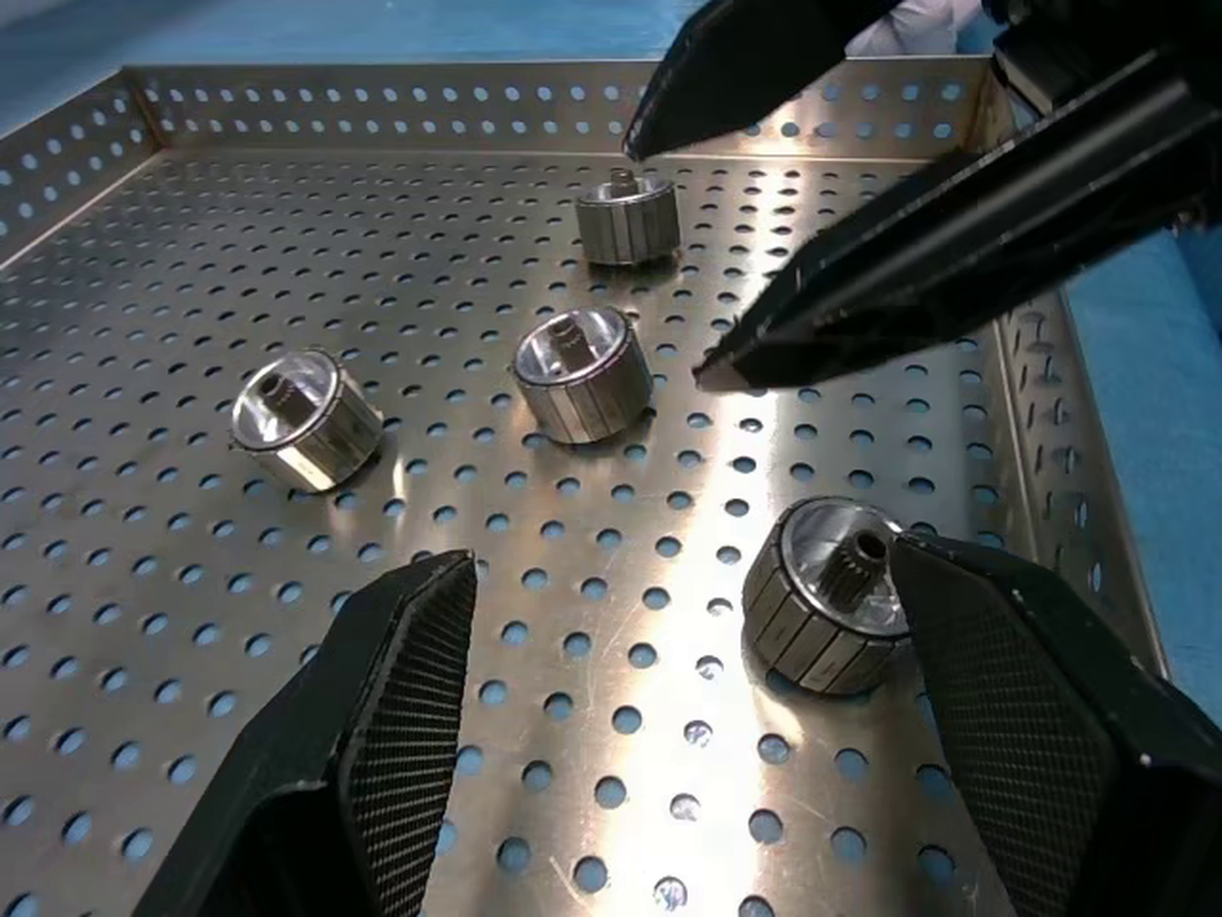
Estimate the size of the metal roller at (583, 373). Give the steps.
Physical span ~ 3.7 cm
Edge pixels: (556, 318), (613, 432)
Apparent span = sqrt((613 - 556)**2 + (432 - 318)**2) = 127 px
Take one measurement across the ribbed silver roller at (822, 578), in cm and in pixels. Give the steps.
Physical span ~ 4.0 cm
Edge pixels: (817, 499), (830, 692)
Apparent span = sqrt((830 - 817)**2 + (692 - 499)**2) = 193 px
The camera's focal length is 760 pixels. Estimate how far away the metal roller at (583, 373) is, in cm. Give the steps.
Depth = focal length * physical span / apparent span = 760 * 3.7 / 127 = 22.1 cm
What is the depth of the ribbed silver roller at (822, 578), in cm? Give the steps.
Depth = focal length * physical span / apparent span = 760 * 4.0 / 193 = 15.8 cm
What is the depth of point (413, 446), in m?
0.219
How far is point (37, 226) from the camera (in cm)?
34.0
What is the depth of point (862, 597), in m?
0.146
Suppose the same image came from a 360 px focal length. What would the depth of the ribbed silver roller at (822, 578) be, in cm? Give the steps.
Depth = focal length * physical span / apparent span = 360 * 4.0 / 193 = 7.5 cm
